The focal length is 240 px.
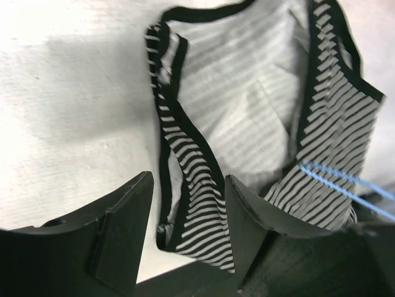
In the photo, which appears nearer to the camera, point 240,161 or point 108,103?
point 108,103

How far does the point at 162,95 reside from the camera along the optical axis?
0.187 meters

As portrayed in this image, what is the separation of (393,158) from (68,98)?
1.840 ft

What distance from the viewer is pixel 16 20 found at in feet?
0.515

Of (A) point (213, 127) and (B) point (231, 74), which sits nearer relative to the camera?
(B) point (231, 74)

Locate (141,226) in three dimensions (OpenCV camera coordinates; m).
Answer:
(-0.027, 0.037, 0.120)

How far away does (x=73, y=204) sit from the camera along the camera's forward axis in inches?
8.66

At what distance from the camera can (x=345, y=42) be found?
259mm

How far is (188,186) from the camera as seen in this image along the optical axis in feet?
0.772

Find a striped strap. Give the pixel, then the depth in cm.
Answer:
[198, 179], 22.8 cm

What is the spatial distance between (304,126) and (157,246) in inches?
8.31

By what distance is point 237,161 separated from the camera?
268 mm

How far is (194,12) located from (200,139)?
0.107 m

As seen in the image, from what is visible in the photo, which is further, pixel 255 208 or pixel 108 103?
pixel 108 103

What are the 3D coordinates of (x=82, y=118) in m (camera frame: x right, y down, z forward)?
(-0.093, -0.027, 0.197)

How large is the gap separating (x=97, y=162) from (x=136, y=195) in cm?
12.3

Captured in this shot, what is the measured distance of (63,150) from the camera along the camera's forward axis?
0.655 ft

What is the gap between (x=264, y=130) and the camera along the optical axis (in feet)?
0.882
